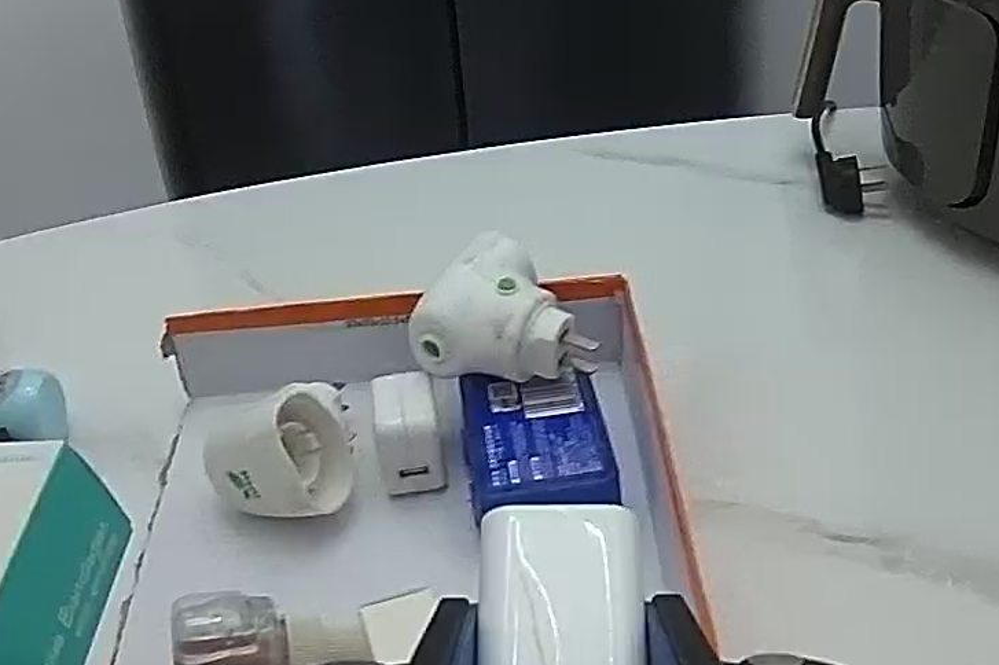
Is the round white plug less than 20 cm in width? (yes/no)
Yes.
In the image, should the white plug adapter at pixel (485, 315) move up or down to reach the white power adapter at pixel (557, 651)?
Down.
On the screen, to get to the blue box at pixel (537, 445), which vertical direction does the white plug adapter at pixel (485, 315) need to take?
Down.
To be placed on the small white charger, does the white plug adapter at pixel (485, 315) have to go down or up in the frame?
Down.
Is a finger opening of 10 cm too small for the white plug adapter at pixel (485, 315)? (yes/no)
No.
